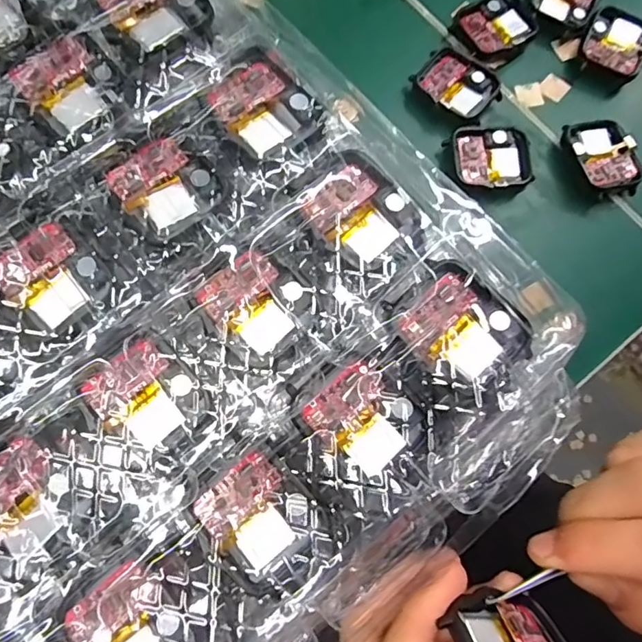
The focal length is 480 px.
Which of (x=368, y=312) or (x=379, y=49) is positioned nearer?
(x=368, y=312)

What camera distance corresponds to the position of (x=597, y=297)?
27.4 centimetres

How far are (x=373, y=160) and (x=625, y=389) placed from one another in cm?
113.1

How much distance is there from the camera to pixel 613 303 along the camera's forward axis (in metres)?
0.274

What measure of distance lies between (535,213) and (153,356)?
22.8cm

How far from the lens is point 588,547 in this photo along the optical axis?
6.83 inches

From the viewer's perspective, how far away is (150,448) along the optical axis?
16.1cm

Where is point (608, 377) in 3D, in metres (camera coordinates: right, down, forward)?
(0.610, 0.126, 1.113)

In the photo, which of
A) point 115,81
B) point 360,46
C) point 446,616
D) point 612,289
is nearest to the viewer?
point 446,616

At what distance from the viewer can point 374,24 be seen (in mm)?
312

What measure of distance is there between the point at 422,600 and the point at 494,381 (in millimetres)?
79

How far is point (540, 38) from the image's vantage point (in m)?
0.321

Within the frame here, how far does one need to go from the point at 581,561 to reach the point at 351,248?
0.135 m

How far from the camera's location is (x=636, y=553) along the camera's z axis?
16.5 centimetres

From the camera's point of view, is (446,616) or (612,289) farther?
(612,289)

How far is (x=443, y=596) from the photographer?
0.544 feet

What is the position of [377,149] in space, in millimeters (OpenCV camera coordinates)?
(20, -64, 190)

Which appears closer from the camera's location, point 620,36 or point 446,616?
point 446,616

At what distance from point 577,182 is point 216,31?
0.691 ft

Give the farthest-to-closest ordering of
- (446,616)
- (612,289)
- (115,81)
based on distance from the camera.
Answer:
(612,289), (115,81), (446,616)

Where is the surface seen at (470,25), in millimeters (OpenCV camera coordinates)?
(87, -175, 310)

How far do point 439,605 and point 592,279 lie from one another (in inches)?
7.69

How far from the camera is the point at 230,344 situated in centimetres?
17.0
